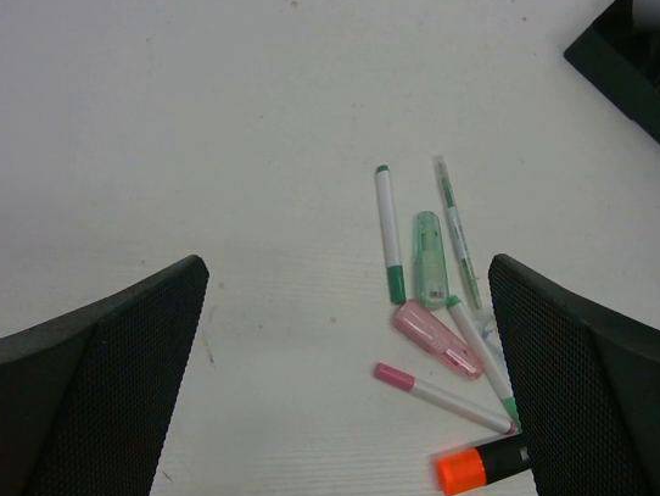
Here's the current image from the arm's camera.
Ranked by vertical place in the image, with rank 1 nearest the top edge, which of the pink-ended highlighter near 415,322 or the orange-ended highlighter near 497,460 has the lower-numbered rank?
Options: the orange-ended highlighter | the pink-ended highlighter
the pink-ended highlighter
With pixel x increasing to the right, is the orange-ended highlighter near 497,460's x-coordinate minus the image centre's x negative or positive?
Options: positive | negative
positive
